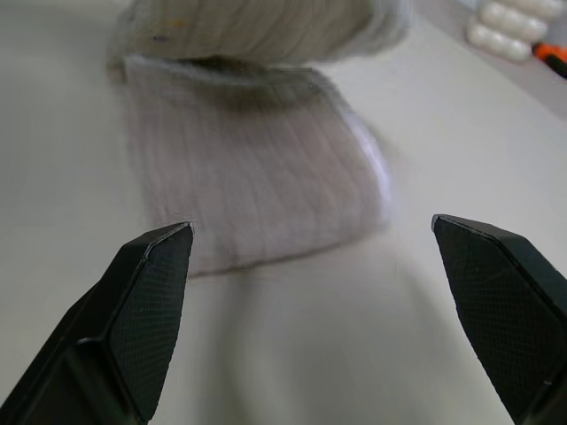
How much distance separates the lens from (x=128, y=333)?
62mm

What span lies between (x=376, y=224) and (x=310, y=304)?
2.18 inches

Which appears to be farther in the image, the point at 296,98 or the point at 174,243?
the point at 296,98

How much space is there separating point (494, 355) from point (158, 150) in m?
0.150

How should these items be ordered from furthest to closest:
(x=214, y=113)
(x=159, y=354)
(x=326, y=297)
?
(x=214, y=113) > (x=326, y=297) > (x=159, y=354)

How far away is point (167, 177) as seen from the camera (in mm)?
155

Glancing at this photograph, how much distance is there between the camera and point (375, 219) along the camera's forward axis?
16.9 cm

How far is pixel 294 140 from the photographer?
19.1 centimetres

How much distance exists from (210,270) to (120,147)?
7.8 cm

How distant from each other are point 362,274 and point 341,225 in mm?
25

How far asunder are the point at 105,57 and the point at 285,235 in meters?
0.159

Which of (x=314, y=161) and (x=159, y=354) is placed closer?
(x=159, y=354)

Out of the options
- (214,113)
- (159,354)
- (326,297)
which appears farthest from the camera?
(214,113)

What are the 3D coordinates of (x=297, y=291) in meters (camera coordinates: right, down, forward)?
(0.007, 0.031, 0.137)

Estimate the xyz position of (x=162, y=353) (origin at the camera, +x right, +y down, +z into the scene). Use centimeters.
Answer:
(-2.6, 3.1, 7.7)

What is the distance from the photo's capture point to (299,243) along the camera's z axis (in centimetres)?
15.0

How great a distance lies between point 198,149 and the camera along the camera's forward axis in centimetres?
17.0

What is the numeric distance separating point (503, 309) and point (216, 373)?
0.085 meters

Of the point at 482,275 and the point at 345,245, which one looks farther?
the point at 345,245

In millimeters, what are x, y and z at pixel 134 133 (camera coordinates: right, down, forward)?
(-71, -39, 171)

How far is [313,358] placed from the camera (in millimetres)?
123

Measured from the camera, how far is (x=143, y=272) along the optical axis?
69 mm

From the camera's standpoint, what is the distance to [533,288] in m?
0.063
